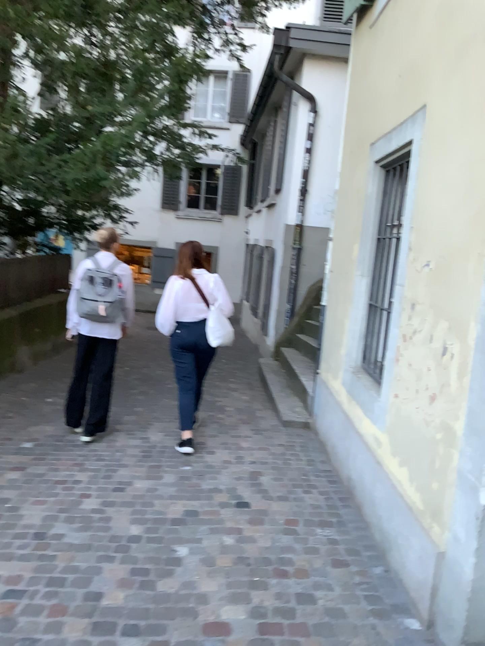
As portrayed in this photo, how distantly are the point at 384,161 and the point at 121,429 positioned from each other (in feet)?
9.79

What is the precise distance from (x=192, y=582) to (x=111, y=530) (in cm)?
65

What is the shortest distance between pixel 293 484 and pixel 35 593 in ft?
5.79

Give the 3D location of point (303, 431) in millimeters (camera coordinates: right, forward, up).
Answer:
(546, 4766, -1026)

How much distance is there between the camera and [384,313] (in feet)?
10.6

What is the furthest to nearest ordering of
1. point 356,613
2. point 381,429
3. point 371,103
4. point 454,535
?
point 371,103
point 381,429
point 356,613
point 454,535

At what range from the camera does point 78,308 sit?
4.20 meters

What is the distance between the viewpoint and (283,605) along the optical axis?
2.31m

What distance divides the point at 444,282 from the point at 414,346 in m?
0.38

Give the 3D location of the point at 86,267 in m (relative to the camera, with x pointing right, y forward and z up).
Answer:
(-1.21, 4.18, 0.38)

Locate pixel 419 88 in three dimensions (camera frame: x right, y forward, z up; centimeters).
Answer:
(89, 270, 114)

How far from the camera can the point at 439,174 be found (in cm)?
237

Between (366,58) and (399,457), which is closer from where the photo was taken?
(399,457)

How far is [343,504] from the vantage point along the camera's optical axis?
3.29 m

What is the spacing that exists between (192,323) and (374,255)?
1.50 meters

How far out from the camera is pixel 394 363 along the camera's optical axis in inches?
111

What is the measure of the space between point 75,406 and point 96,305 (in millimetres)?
862

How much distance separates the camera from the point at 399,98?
3.05m

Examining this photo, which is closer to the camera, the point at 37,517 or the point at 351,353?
the point at 37,517

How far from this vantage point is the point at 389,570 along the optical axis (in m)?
2.55

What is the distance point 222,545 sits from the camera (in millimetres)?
2773

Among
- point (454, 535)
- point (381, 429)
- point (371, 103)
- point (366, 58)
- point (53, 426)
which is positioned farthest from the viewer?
point (53, 426)

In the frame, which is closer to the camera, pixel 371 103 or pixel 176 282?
pixel 371 103
